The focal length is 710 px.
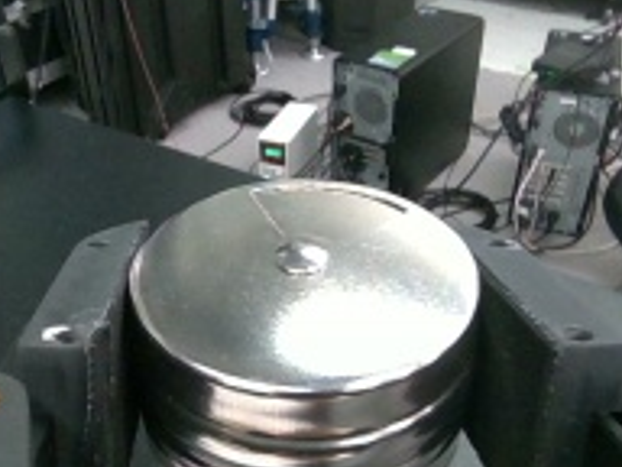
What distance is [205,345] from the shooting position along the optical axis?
0.065 meters

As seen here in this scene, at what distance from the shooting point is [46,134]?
0.907 ft

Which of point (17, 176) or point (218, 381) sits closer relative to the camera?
point (218, 381)

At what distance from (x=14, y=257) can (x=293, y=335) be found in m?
0.171

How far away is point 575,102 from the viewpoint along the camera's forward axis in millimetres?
1423

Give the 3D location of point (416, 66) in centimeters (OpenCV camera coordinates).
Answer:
(21.2, -34.7, 150.1)

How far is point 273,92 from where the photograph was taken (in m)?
2.132

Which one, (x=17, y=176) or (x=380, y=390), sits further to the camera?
(x=17, y=176)

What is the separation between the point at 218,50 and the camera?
6.678ft

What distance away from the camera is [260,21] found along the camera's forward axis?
7.219ft

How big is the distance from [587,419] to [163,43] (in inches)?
74.10

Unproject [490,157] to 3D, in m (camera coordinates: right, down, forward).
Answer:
(0.451, -0.195, 1.872)

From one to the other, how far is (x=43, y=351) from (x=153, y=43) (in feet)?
6.067

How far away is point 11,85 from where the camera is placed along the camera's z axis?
0.980 ft

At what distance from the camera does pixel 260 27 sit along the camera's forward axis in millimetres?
2206

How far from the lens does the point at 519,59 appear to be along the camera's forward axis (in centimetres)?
237.3

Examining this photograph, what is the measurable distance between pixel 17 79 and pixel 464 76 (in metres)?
1.542

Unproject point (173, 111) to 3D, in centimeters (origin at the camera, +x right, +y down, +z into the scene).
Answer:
(-39.3, -34.3, 195.8)

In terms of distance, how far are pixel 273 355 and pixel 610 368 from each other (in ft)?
0.110
